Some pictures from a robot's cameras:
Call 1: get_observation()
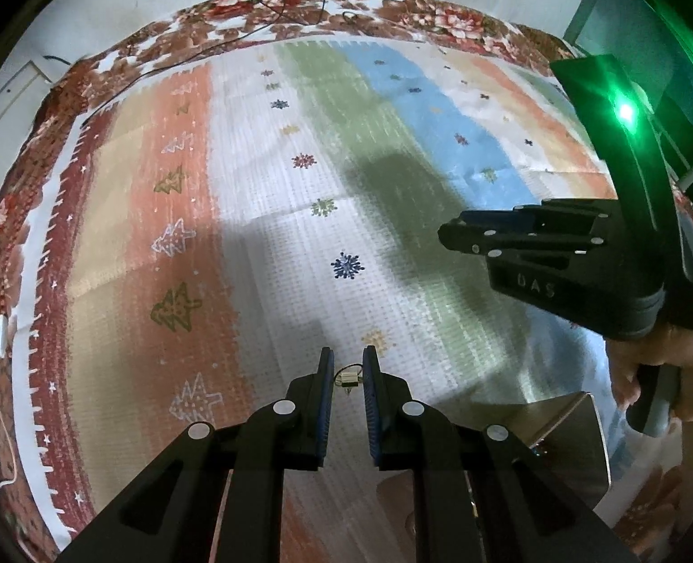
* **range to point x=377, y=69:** 34.3 centimetres
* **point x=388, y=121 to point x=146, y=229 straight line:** 28.2 centimetres
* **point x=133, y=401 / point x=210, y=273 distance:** 11.7 centimetres
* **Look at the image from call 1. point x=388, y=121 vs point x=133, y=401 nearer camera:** point x=133, y=401
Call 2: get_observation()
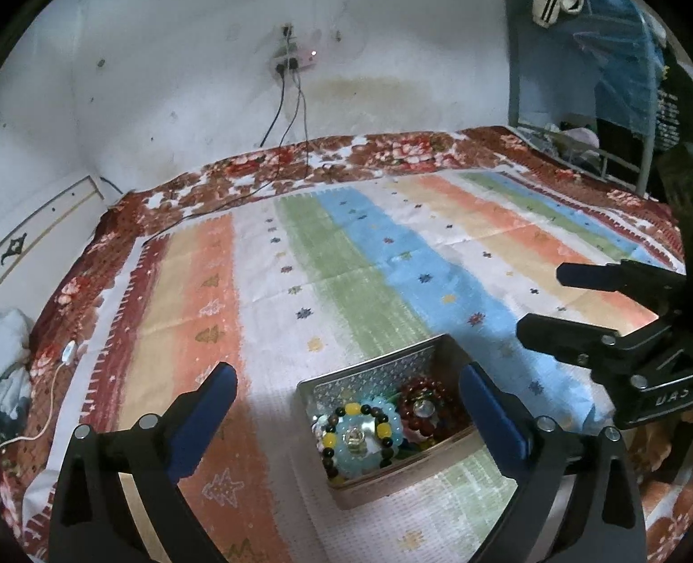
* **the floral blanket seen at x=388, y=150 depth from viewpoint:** 98.4 centimetres
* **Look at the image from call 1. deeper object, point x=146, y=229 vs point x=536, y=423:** point x=146, y=229
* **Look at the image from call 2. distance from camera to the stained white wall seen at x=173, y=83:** 72.3 centimetres
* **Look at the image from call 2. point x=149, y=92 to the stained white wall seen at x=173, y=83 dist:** 11.2 centimetres
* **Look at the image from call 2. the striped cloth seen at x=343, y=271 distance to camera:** 43.5 centimetres
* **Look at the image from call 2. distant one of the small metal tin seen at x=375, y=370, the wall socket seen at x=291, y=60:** the wall socket
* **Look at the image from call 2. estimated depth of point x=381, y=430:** 20.3 centimetres
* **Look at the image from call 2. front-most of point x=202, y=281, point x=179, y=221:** point x=202, y=281
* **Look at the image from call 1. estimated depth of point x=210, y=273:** 18.9 centimetres
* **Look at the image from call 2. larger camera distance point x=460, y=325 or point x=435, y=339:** point x=460, y=325
